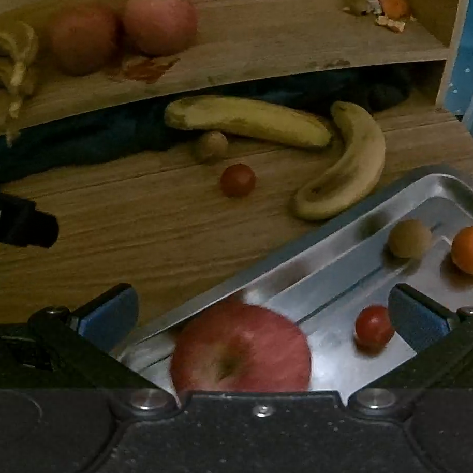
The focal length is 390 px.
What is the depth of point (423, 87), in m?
0.374
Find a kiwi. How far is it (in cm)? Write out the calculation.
Position in the image: (210, 146)
Edge pixels: (195, 146), (227, 146)
Size in pixels = 227 - 195 = 32 px
Real size ≈ 2.6 cm
Depth = focal length × real size / size in pixels = 390 × 2.6 / 32 = 31.7 cm
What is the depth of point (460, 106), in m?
0.493
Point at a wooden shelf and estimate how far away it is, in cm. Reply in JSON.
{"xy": [259, 65], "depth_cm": 30.8}
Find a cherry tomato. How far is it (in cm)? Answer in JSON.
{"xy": [374, 327], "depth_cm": 20.5}
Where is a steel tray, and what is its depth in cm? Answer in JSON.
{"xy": [440, 183], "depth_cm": 28.7}
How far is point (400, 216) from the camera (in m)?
0.277
